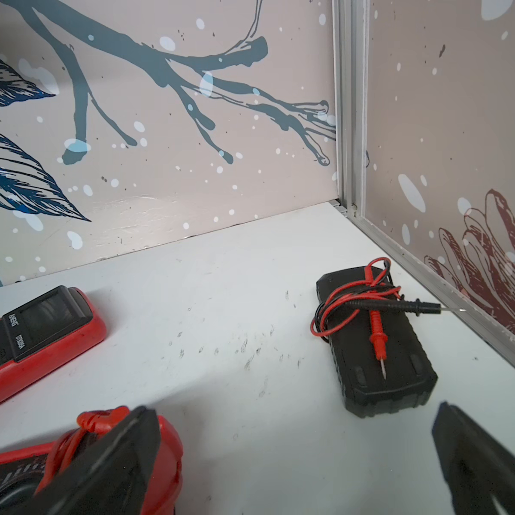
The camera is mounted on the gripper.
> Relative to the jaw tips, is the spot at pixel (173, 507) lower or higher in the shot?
Lower
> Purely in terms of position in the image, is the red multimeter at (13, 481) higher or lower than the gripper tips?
Lower
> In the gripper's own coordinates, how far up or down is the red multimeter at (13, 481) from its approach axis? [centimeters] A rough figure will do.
8 centimetres down
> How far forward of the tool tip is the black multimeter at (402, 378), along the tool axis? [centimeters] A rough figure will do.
8 centimetres
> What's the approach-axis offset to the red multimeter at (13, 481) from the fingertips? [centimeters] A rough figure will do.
2 centimetres
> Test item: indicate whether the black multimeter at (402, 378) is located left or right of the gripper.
Right
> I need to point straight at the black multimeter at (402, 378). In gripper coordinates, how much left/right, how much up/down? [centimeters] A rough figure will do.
7 centimetres right and 7 centimetres down
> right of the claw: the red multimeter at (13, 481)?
Nope
